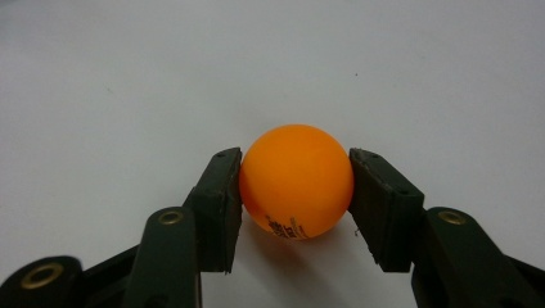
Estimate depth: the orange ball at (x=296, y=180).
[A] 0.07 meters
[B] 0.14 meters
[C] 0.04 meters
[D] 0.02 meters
[A] 0.07 meters
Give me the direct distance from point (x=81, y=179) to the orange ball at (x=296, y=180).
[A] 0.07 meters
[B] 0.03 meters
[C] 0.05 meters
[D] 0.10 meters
[D] 0.10 meters
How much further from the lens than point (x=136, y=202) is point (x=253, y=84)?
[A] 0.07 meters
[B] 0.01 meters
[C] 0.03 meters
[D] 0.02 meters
[C] 0.03 meters
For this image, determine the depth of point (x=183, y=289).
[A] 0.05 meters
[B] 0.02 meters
[A] 0.05 meters
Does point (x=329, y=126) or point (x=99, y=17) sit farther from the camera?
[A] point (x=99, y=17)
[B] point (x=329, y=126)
[A] point (x=99, y=17)
